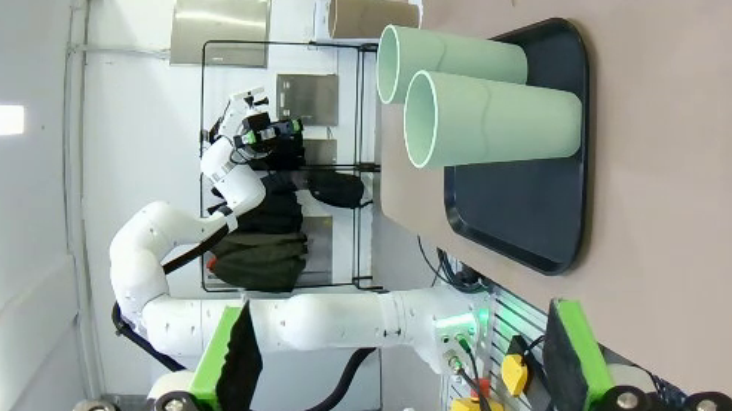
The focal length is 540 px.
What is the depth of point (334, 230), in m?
4.479
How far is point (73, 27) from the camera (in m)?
3.505
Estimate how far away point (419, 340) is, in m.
1.009
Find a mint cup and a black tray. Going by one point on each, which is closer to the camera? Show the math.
Mint cup: at (462, 119), depth ~ 44.4 cm
Black tray: at (521, 208), depth ~ 61.3 cm
Comparison: 44.4 < 61.3
Closer: mint cup
